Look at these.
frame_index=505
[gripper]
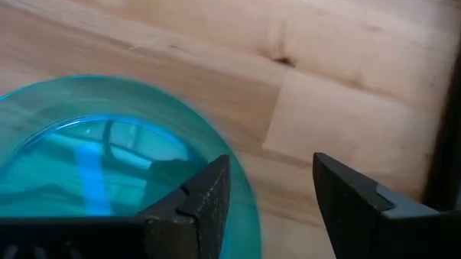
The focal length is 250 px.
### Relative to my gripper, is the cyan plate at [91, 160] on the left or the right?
Left.

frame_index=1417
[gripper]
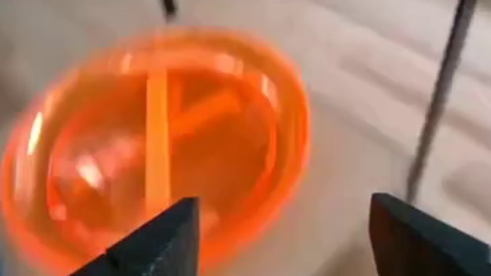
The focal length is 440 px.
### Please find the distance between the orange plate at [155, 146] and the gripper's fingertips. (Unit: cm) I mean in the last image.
13.3 centimetres.

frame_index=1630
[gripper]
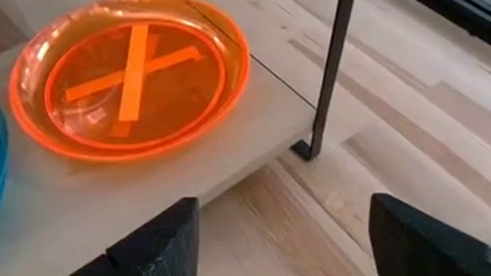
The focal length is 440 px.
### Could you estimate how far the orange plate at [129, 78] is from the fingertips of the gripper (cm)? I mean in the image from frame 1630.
21.9 centimetres.

